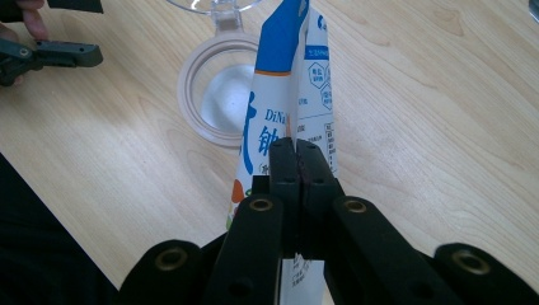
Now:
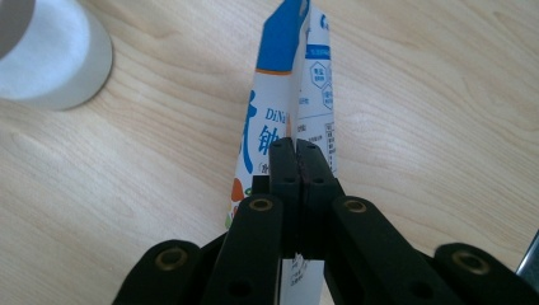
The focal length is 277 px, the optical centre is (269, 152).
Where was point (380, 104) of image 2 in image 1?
[481, 208]
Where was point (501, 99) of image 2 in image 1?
out of view
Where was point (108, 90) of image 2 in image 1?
hidden
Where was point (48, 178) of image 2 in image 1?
[219, 204]
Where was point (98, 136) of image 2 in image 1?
hidden
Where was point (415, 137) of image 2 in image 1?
[506, 241]
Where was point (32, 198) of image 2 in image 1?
[204, 216]
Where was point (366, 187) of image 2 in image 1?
hidden
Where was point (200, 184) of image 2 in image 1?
hidden
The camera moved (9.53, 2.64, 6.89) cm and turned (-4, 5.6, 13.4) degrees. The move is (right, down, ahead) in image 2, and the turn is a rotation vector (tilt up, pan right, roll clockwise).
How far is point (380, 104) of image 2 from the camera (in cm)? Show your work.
Match in image 1: (481, 208)
Lens distortion: small
Corrected for the turn = (481, 208) rotated by (4, -5.6, -13.4) degrees = (444, 141)
Shift in x = 444 − 380 = 64 px
Pixels from centre = 444 − 269 = 175 px
Depth = (focal length × move right − pixels from centre × move ahead) ÷ shift = (277 × 9.53 − 175 × 6.89) ÷ 64 = (2639.81 − 1205.75) ÷ 64 = 1434.06 ÷ 64 = 22.4 cm
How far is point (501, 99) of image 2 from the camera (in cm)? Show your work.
Match in image 1: out of view, so can't triangulate
Depth by eye ≈ 22.3 cm
